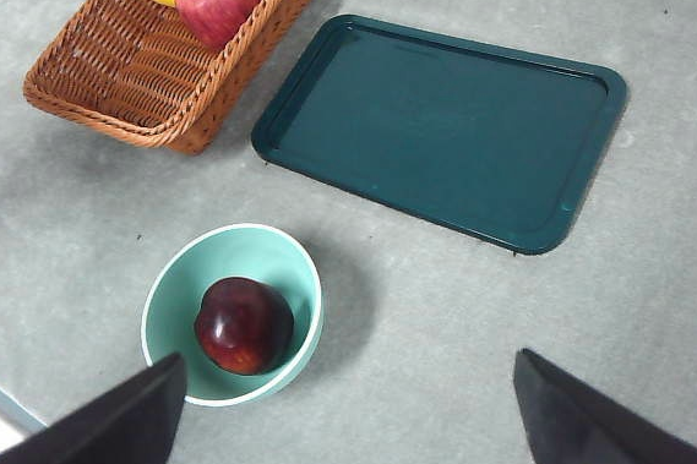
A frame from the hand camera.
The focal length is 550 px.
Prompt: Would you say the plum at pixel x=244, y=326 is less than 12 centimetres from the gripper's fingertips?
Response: Nope

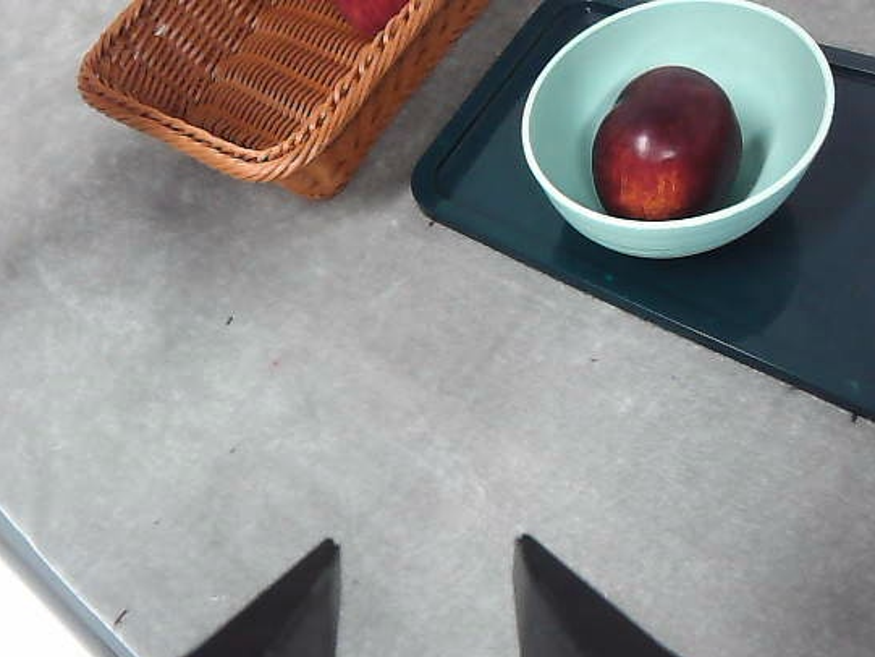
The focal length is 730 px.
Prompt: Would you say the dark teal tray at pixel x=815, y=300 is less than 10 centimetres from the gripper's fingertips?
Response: Nope

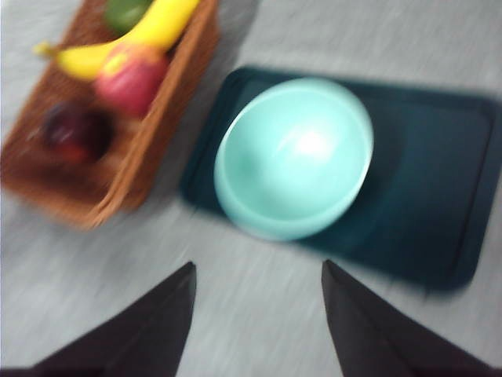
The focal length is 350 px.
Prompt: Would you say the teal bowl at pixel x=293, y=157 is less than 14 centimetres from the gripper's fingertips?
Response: Nope

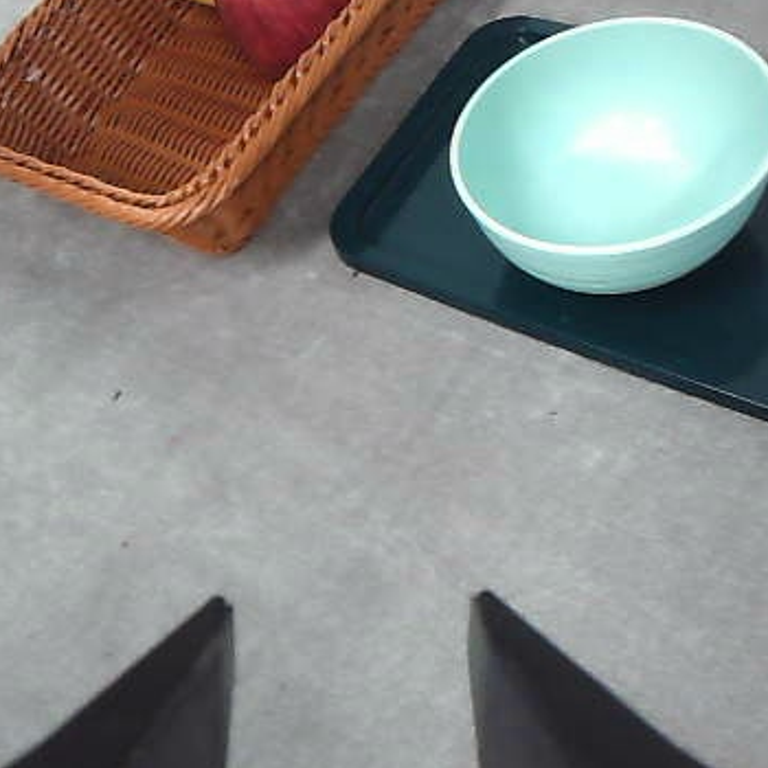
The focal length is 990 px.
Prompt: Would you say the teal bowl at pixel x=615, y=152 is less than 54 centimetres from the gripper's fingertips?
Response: Yep

